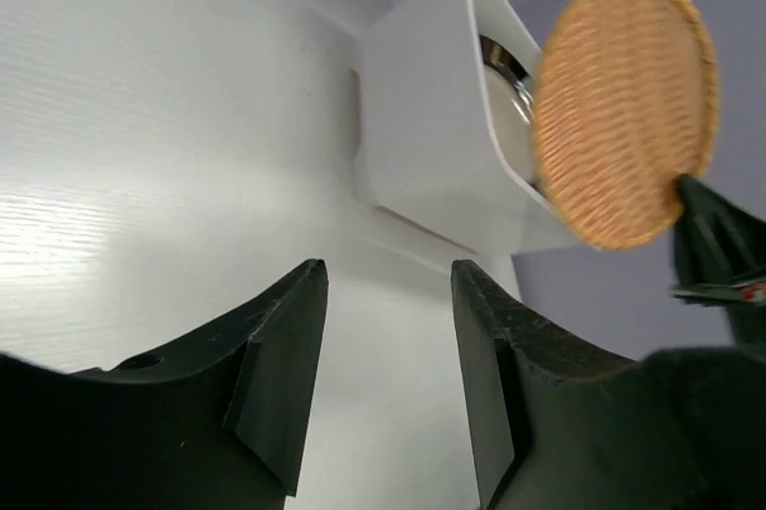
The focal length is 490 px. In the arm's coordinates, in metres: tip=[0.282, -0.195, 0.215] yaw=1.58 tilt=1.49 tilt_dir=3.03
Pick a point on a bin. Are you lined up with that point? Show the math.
Bin: pixel (428, 132)
Going straight down, the gripper lands at: (69, 367)
Offset right in the image: about 0.190 m
Offset up in the image: about 0.236 m
Image right, in the arm's axes = (cos(yaw), sin(yaw)) = (cos(1.58), sin(1.58)) = (-0.009, 1.000)
Image up, in the arm's axes = (-sin(yaw), cos(yaw)) = (-1.000, -0.009)
Move = offset right * image right + offset up * image up = 0.190 * (-0.009, 1.000) + 0.236 * (-1.000, -0.009) = (-0.238, 0.188) m
New position = tip + move = (0.282, -0.195) + (-0.238, 0.188) = (0.044, -0.007) m
Length of the move = sqrt((-0.238)^2 + 0.188^2) = 0.303 m
Lined up (within 0.02 m)? 0.303 >= 0.02, so no
